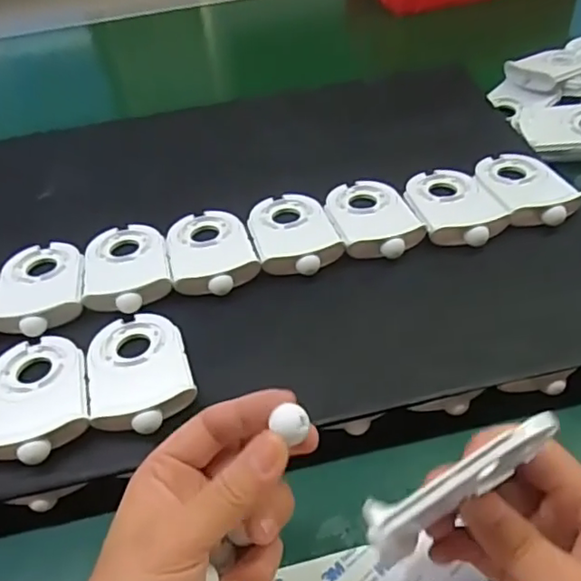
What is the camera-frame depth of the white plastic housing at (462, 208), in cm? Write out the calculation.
Opposite edges: (411, 207), (504, 207)
Physical size across the view ≈ 6.8 cm
Apparent size = 504 − 411 = 93 px
Focal length ≈ 600 px
Depth = focal length × physical size ÷ apparent size = 600 × 6.8 ÷ 93 = 43.9 cm
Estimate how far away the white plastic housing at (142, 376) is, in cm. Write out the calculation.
Opposite edges: (143, 313), (143, 435)
Physical size across the view ≈ 7.2 cm
Apparent size = 435 − 313 = 122 px
Depth = focal length × physical size ÷ apparent size = 600 × 7.2 ÷ 122 = 35.4 cm
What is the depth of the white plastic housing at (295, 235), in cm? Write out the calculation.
Opposite edges: (249, 234), (338, 234)
Physical size across the view ≈ 6.2 cm
Apparent size = 338 − 249 = 89 px
Depth = focal length × physical size ÷ apparent size = 600 × 6.2 ÷ 89 = 41.8 cm
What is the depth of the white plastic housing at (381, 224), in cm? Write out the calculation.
Opposite edges: (330, 221), (421, 221)
Physical size across the view ≈ 6.5 cm
Apparent size = 421 − 330 = 91 px
Depth = focal length × physical size ÷ apparent size = 600 × 6.5 ÷ 91 = 42.9 cm
